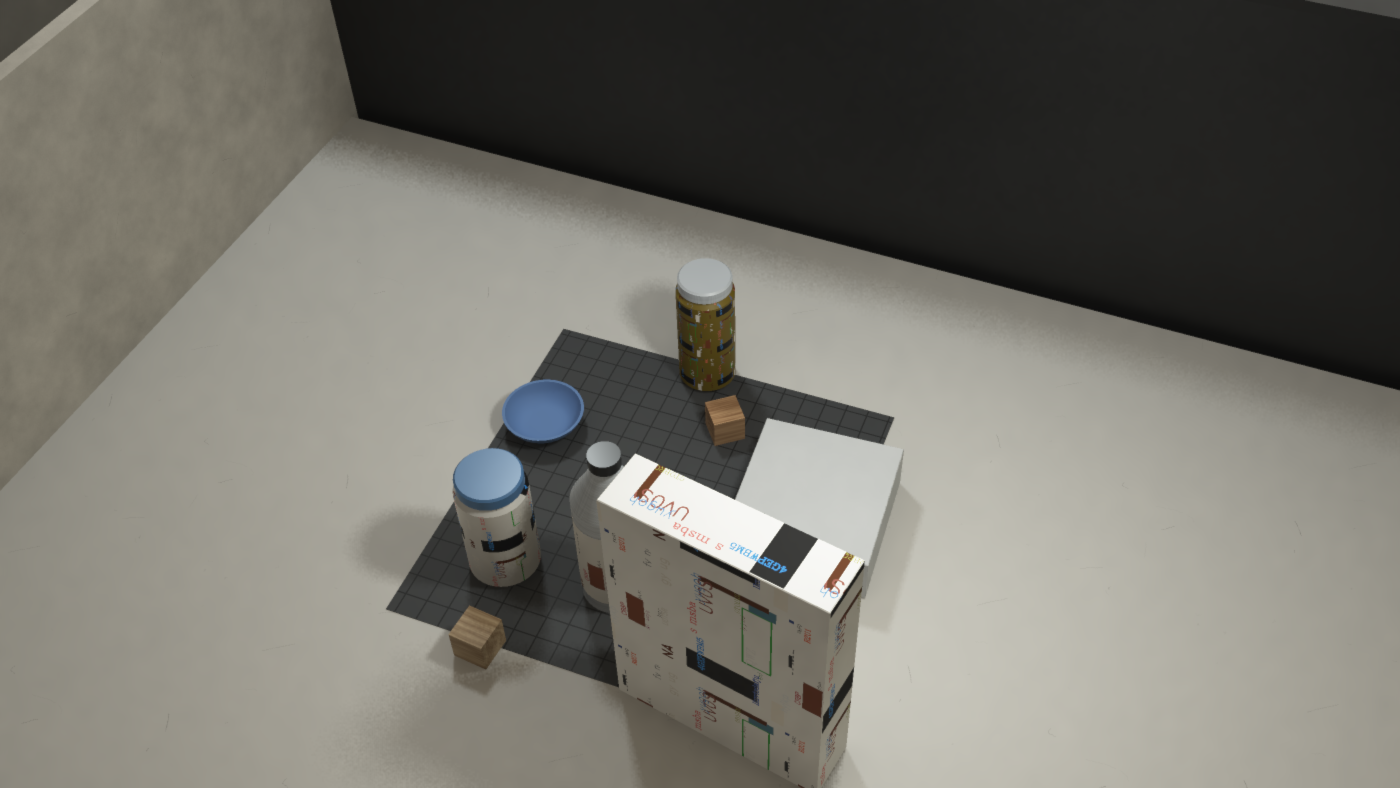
Let me check the distance from the box at (x=731, y=620) to the bowl at (x=543, y=411).
It's about 0.49 m.
For this image, is the point at (x=674, y=486) less than 2 m away from the camera? True or false?
True.
Is the separation between the box at (x=731, y=620) and the camera under 2 m? True or false?
True.
From the camera, how far is the bowl at (x=543, y=411)?
I'd estimate 1.58 m.
How far from the cube at (x=725, y=420) is the point at (x=827, y=753)?
Somewhere around 0.40 m.
Depth to the cube at (x=725, y=420), please.
I'd estimate 1.52 m.
Is the point at (x=827, y=753) set back farther from the camera than the point at (x=777, y=332)? True or false?
False.
